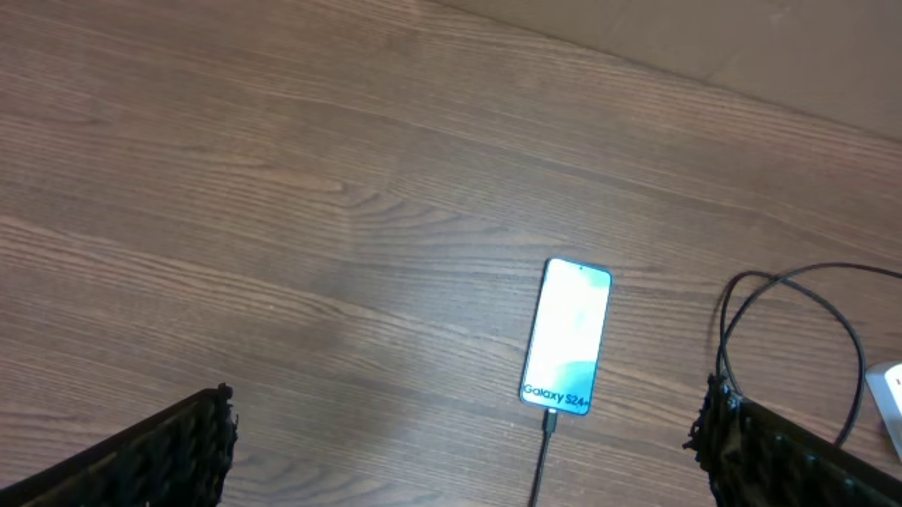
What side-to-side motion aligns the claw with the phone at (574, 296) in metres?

Right by 0.132m.

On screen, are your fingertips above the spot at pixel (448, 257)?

No.

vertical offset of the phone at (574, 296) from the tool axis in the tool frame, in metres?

Down by 0.188m.

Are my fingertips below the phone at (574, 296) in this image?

Yes.

